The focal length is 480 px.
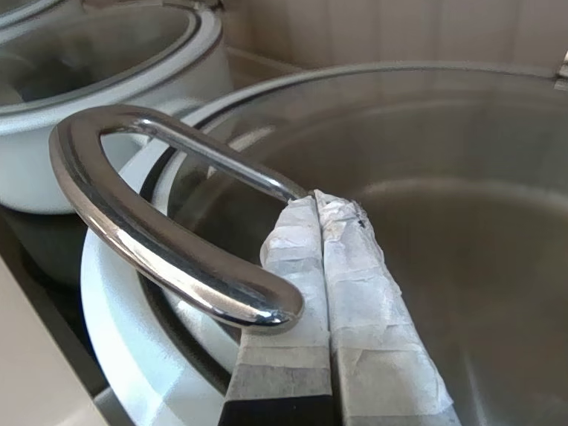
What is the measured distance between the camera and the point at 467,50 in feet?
1.477

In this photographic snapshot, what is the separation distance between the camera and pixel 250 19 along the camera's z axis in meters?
0.678

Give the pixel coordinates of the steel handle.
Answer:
[137,226]

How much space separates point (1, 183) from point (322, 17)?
1.315ft

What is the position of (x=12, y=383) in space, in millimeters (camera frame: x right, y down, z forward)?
(-200, 126, 342)

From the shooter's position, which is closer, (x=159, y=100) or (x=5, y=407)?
(x=5, y=407)

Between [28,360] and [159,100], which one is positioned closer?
[28,360]

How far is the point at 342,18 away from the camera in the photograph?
1.801 feet

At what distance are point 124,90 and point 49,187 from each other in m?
0.129

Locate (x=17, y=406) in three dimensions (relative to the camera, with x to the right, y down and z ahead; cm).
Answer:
(-18.8, 13.6, 32.6)

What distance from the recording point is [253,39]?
0.694m

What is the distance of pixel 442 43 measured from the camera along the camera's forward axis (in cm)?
46.7

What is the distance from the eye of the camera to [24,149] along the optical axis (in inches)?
17.61

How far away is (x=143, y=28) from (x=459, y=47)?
412 millimetres

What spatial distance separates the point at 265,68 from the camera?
676mm

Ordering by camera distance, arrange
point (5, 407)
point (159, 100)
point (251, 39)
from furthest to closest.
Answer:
point (251, 39) > point (159, 100) > point (5, 407)

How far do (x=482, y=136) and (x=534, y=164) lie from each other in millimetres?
39

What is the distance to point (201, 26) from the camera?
54.6 centimetres
